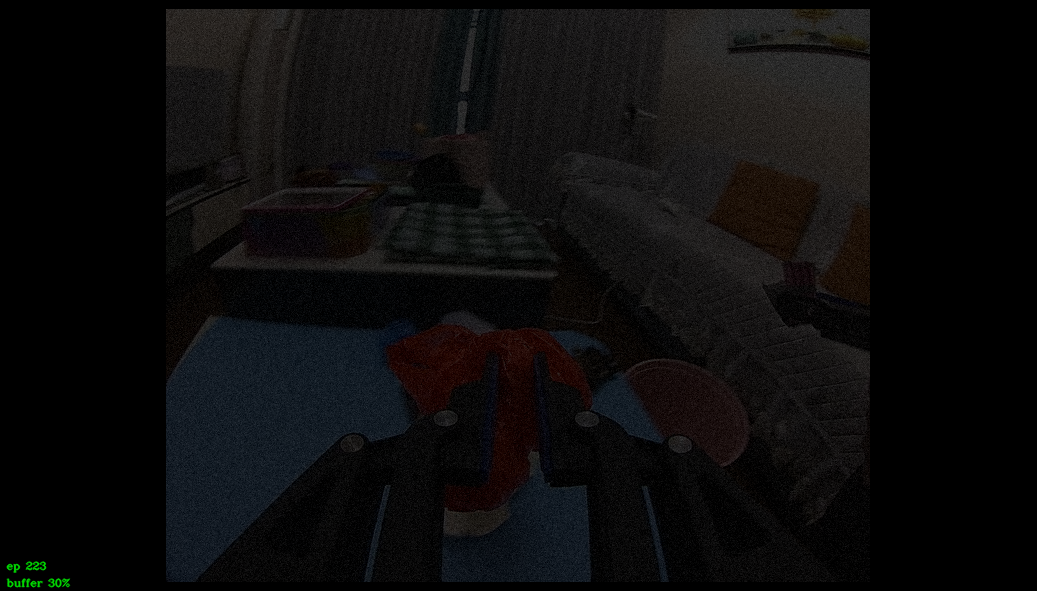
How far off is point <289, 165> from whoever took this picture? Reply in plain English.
Somewhere near 1649 mm.
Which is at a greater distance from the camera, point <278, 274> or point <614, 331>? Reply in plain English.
Point <614, 331> is deeper.
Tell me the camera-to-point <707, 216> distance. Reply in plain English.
1344 mm from the camera.
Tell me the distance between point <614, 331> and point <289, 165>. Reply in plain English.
About 2403 mm apart.
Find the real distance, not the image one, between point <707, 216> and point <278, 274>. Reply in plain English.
Roughly 1726 mm.
